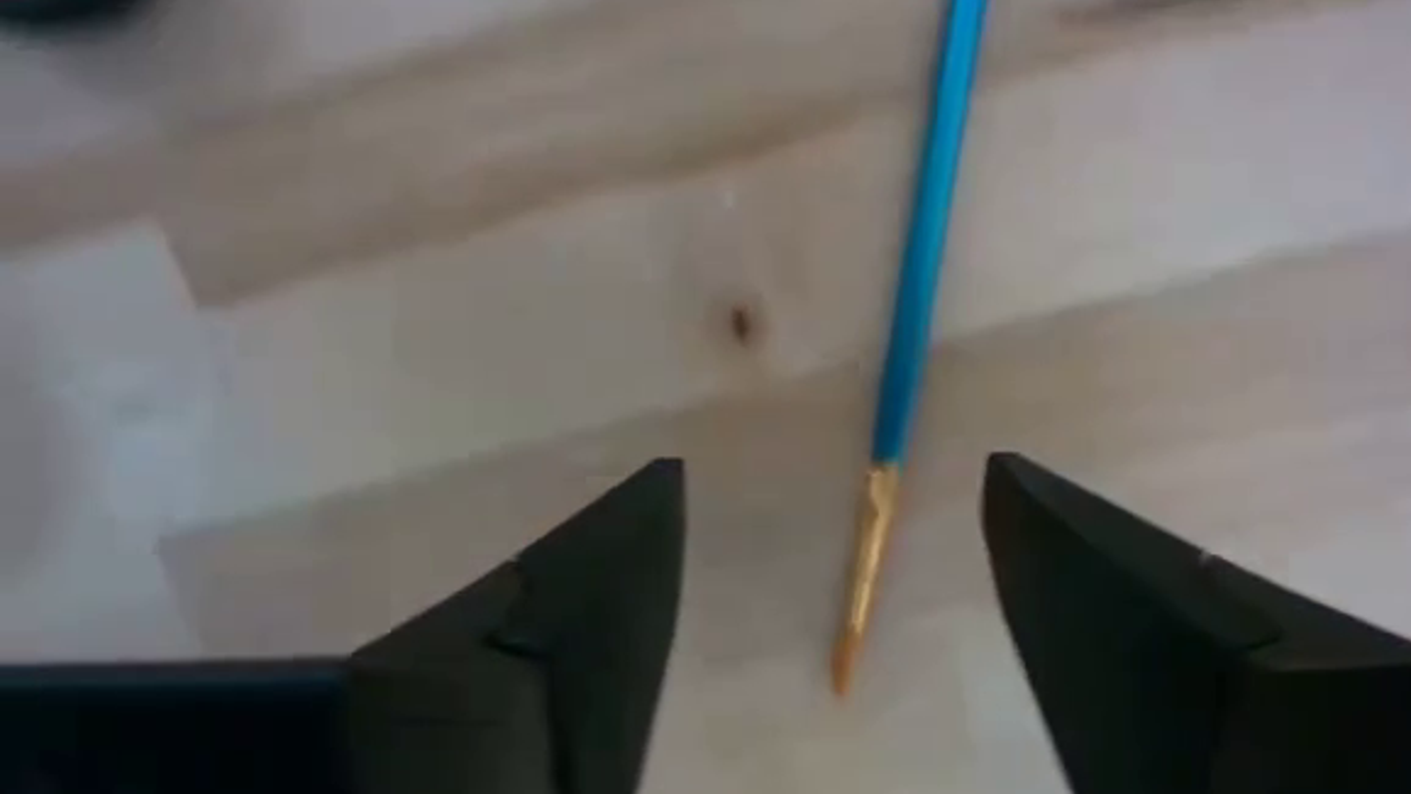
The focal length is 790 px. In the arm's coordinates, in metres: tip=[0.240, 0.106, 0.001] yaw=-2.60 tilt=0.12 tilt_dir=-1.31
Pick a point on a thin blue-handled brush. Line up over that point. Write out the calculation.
Thin blue-handled brush: pixel (921, 296)
Spot straight below the gripper: (842, 457)
Gap right in the picture ~ 0.010 m
Gap up in the picture ~ 0.025 m
Picture right, in the arm's axes = (cos(yaw), sin(yaw)) = (cos(-2.60), sin(-2.60)) = (-0.857, -0.516)
Picture up, in the arm's axes = (-sin(yaw), cos(yaw)) = (0.516, -0.857)
Move = gap right * picture right + gap up * picture up = 0.010 * (-0.857, -0.516) + 0.025 * (0.516, -0.857) = (0.004, -0.027) m
Target = tip + move = (0.240, 0.106) + (0.004, -0.027) = (0.244, 0.079) m
Distance to move = sqrt(0.004**2 + (-0.027)**2) = 0.027 m
Lined up before the move (within 0.02 m)? 0.027 >= 0.02, so no
